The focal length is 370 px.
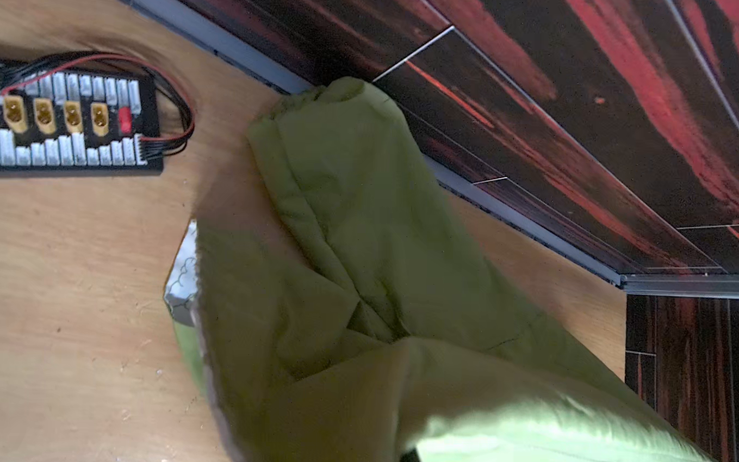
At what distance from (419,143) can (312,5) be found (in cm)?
20.7

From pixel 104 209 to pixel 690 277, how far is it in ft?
2.987

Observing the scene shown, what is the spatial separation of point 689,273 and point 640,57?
0.628 meters

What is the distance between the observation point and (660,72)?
0.265 metres

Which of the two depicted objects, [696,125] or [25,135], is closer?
[25,135]

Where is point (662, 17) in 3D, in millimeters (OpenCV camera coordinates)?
(183, -126, 226)

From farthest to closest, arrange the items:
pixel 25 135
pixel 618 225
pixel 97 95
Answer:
1. pixel 618 225
2. pixel 97 95
3. pixel 25 135

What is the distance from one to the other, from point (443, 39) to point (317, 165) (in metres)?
0.142

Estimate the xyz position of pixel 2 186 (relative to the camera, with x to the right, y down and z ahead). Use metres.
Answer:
(-0.233, -0.026, 0.236)

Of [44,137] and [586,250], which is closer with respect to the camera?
[44,137]

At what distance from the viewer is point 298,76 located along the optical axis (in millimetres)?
372

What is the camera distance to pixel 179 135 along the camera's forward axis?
0.937ft

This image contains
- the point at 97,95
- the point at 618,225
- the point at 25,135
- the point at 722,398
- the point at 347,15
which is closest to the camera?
the point at 25,135

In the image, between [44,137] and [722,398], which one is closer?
[44,137]

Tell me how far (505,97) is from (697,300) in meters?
0.668

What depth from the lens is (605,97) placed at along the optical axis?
0.302 metres

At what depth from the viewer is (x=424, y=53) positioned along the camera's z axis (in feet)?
0.998

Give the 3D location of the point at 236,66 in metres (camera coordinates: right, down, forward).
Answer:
(-0.122, -0.141, 0.335)

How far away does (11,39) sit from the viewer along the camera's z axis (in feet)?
0.804

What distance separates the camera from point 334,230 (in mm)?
330

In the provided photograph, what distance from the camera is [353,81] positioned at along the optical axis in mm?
341

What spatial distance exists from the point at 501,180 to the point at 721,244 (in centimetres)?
34.1

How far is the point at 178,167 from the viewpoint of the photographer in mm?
295
